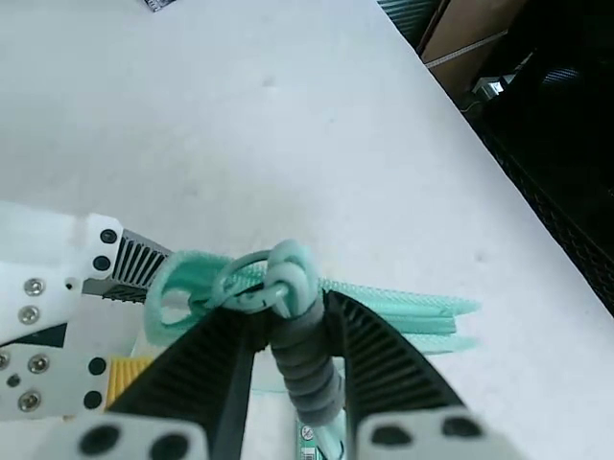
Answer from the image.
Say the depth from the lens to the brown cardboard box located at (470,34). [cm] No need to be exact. approx. 109 centimeters
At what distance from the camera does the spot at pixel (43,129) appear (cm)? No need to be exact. approx. 34 centimeters
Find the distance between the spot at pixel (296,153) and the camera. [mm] approx. 412 millimeters
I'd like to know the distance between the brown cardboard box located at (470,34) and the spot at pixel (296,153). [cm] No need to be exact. approx. 90 centimeters
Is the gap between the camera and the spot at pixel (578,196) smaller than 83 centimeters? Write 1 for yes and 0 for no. 1
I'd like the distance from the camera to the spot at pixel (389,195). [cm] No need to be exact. approx. 43 centimeters
